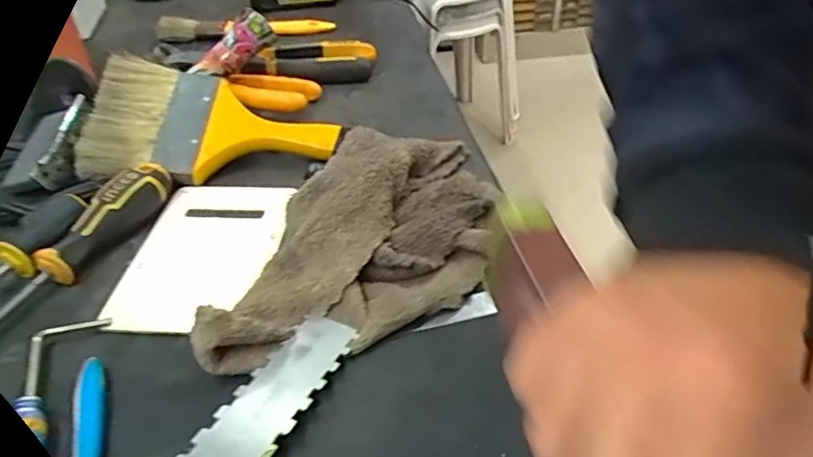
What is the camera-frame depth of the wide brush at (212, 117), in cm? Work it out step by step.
Edges: (95, 97), (329, 158)
Actual span across the line of sight ≈ 19.0 cm
Apparent span = √((329 - 95)² + (158 - 97)²) = 242 px
Focal length ≈ 620 px
Depth = focal length · actual span / apparent span = 620 · 19.0 / 242 = 48.7 cm
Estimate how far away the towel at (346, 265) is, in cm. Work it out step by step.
Edges: (443, 140), (241, 374)
Actual span across the line of sight ≈ 19.3 cm
Apparent span = √((443 - 241)² + (374 - 140)²) = 309 px
Depth = focal length · actual span / apparent span = 620 · 19.3 / 309 = 38.7 cm
